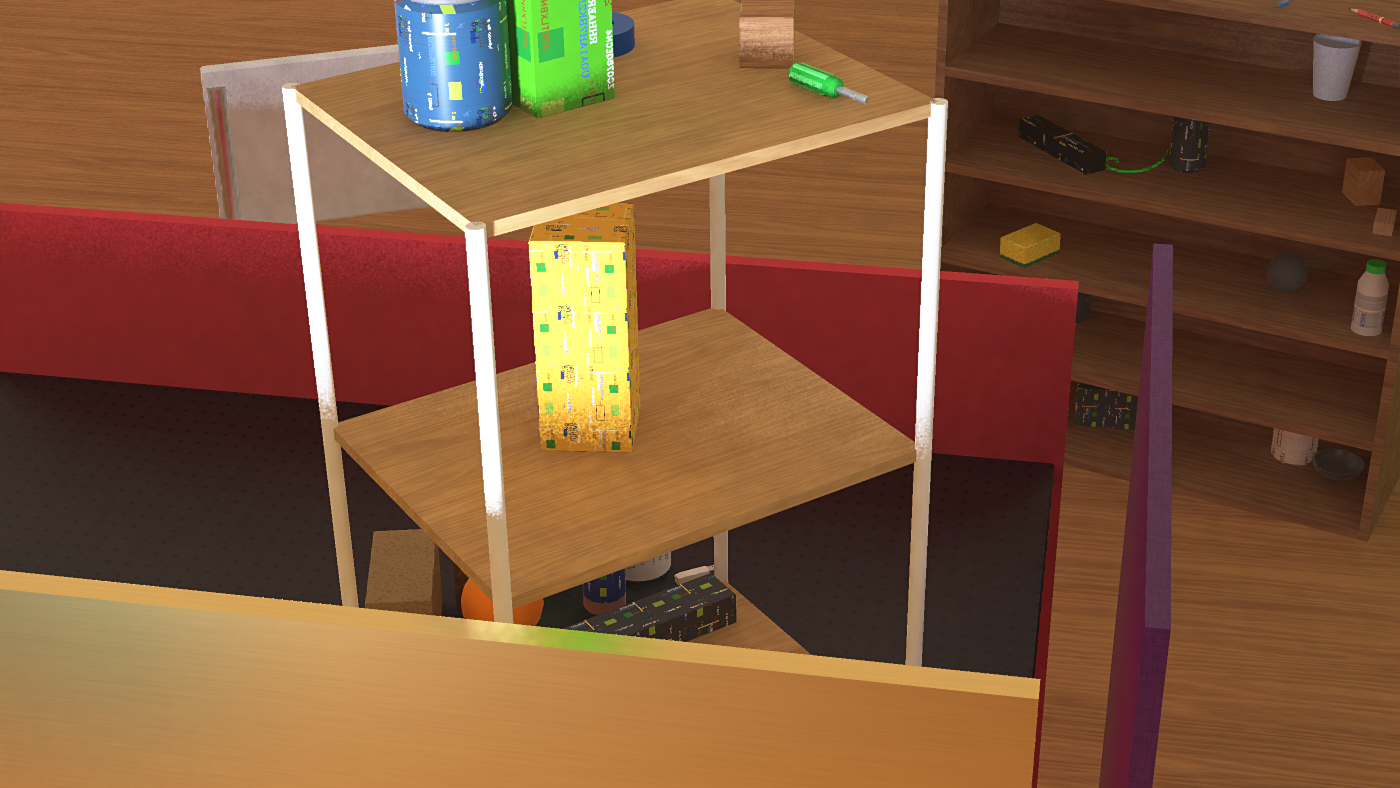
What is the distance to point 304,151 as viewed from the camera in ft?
5.659

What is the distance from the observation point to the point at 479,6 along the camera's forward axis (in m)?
1.571

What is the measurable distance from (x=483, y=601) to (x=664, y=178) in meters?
0.674

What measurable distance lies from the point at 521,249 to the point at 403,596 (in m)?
0.511

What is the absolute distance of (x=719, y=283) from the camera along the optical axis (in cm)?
202.3

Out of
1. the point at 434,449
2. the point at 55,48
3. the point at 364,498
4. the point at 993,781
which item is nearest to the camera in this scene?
the point at 993,781

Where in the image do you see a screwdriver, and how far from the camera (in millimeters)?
[822,82], 1658 millimeters

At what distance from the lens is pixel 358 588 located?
7.245ft

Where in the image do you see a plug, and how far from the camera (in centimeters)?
[693, 574], 220.5 centimeters

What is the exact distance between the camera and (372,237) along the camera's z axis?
243.1cm

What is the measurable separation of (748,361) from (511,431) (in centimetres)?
23.9

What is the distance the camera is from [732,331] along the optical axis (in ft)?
6.553

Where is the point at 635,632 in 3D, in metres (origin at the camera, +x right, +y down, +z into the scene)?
(-0.062, 0.229, 2.056)

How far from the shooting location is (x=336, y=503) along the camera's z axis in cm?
188.7

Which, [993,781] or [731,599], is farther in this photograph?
[731,599]

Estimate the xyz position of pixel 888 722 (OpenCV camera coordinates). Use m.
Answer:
(0.115, 0.201, 1.308)

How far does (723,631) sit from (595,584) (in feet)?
0.454

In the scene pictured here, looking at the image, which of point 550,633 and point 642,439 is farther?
point 642,439

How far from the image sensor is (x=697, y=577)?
86.92 inches
